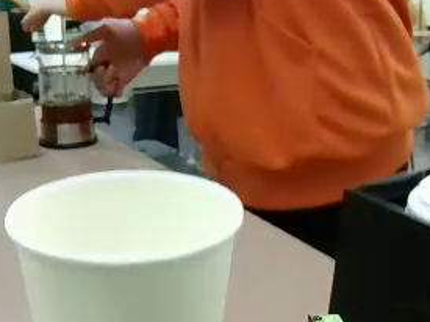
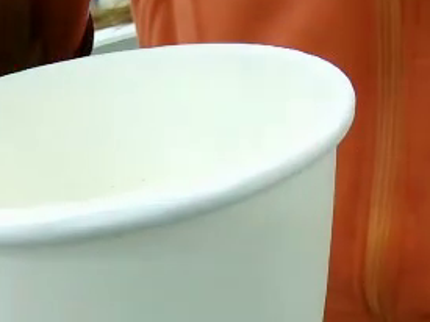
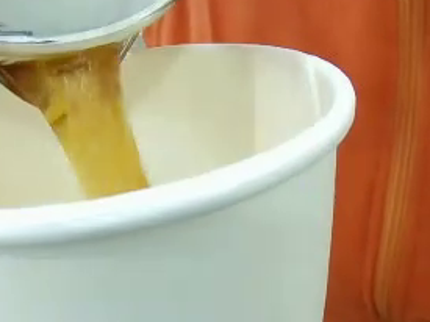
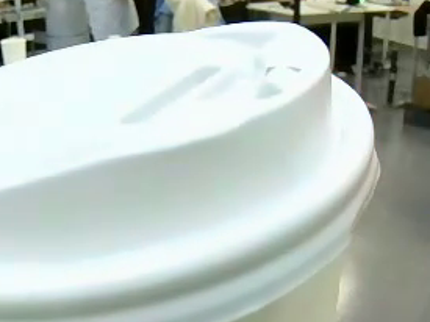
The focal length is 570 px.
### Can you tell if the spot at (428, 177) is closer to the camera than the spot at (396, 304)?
no

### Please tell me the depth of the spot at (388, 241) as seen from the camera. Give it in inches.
108.9 inches

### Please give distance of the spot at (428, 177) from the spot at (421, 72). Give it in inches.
56.5 inches

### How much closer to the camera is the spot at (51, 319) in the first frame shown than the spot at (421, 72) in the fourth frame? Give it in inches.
174.5 inches

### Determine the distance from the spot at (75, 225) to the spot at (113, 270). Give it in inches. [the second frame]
0.3 inches

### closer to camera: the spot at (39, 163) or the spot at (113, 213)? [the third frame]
the spot at (113, 213)

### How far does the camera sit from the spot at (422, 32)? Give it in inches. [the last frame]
173.1 inches

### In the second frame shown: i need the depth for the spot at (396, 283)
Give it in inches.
10.6 inches

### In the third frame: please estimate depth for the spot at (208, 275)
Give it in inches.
2.7 inches

